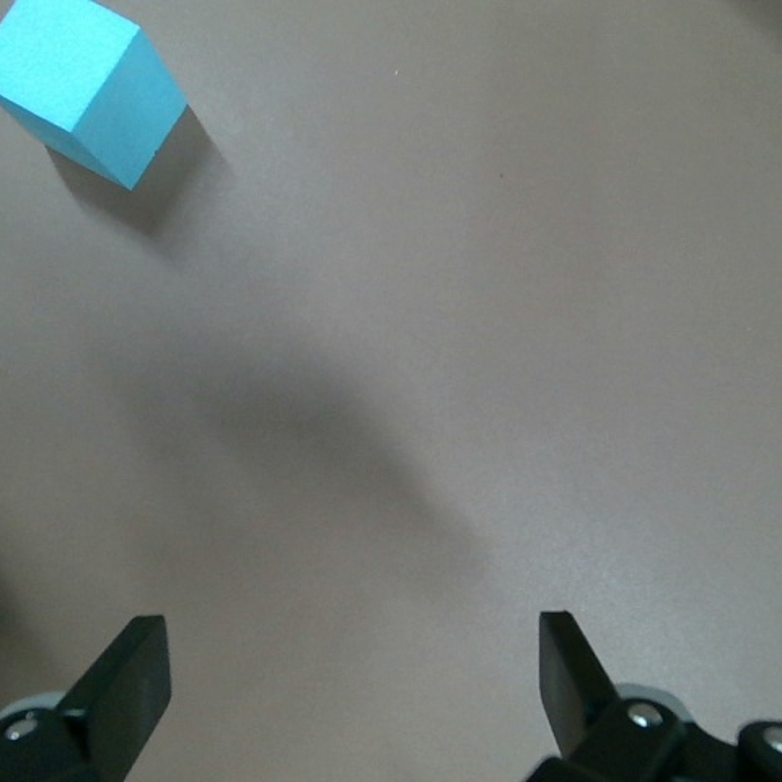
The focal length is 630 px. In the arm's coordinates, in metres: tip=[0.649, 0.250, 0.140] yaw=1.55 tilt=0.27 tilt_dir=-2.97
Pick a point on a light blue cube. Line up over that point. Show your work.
Light blue cube: at (69, 65)
Going straight down, the gripper lands at: (388, 560)
Gap right in the picture ≈ -0.138 m
Gap up in the picture ≈ 0.224 m
Picture right, in the arm's axes = (cos(yaw), sin(yaw)) = (cos(1.55), sin(1.55)) = (0.021, 1.000)
Picture up, in the arm's axes = (-sin(yaw), cos(yaw)) = (-1.000, 0.021)
Move = gap right × picture right + gap up × picture up = -0.138 × (0.021, 1.000) + 0.224 × (-1.000, 0.021) = (-0.227, -0.133) m
New position = tip + move = (0.649, 0.250) + (-0.227, -0.133) = (0.422, 0.117) m
Distance to move = √((-0.227)² + (-0.133)²) = 0.263 m
Already lined up (within 0.02 m)? 0.263 ≥ 0.02, so no
